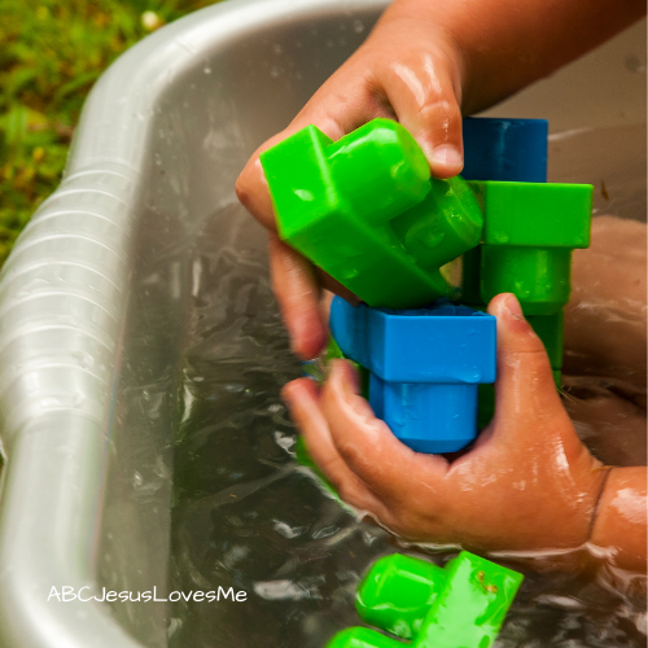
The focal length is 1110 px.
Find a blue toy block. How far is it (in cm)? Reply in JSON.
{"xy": [421, 367], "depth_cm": 31.6}
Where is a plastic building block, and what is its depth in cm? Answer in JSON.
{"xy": [372, 210], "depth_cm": 30.1}
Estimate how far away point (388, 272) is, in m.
0.319
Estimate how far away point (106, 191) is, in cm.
40.5
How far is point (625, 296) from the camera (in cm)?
44.2
